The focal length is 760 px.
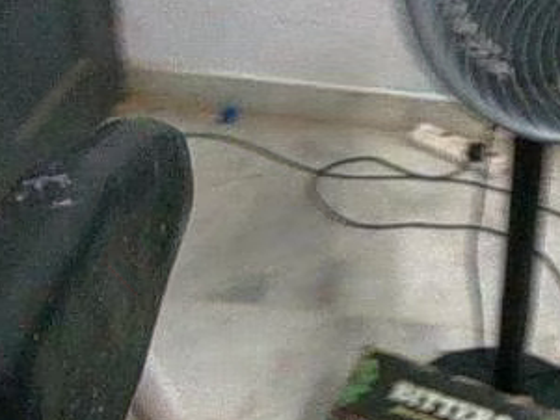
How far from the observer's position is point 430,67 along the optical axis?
19.67 inches

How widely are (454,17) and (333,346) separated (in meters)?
0.648

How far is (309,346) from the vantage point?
105.2 centimetres

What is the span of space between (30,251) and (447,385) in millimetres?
816

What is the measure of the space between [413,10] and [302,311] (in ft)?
2.226

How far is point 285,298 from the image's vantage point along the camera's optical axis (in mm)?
1116

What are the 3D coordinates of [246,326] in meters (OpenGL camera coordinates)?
(-0.043, -0.157, -1.081)

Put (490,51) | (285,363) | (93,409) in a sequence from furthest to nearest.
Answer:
(285,363) → (490,51) → (93,409)

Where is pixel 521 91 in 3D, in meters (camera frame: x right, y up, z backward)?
(0.167, 0.081, -0.504)

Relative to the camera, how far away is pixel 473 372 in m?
0.981

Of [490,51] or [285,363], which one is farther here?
[285,363]

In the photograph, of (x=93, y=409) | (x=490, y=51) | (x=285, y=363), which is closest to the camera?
(x=93, y=409)

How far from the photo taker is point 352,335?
1.063m

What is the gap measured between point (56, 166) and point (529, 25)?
459 mm

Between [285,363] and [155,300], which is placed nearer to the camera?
[155,300]

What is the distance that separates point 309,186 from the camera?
4.230 ft

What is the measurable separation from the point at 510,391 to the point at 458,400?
7.6cm

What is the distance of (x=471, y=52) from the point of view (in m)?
0.494

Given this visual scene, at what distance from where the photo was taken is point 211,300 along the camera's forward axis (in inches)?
43.95

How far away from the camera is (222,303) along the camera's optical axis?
111.0 cm

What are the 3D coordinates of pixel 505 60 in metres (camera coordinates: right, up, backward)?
(0.153, 0.101, -0.496)

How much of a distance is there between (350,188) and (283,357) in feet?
1.158
